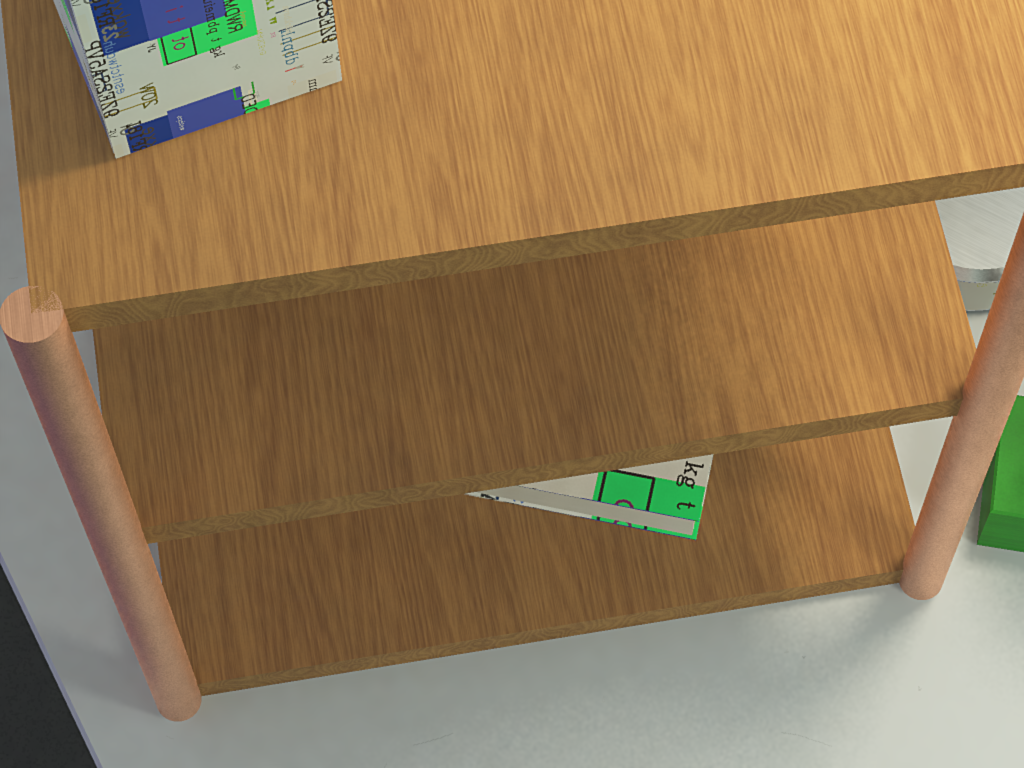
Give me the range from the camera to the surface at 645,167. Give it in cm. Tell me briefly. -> Roughly 77 centimeters.
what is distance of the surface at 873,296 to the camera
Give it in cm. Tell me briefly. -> Roughly 93 centimeters.
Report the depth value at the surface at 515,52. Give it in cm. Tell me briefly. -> Close to 78 centimeters.
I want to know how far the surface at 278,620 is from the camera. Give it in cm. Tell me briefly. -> 105 centimeters from the camera.
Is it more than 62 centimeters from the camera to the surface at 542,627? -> yes
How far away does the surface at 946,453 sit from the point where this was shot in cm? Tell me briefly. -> Somewhere near 95 centimeters.
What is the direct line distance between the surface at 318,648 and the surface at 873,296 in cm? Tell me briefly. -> roughly 28 centimeters
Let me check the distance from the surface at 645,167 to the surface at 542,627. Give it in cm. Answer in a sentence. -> It's about 33 centimeters.
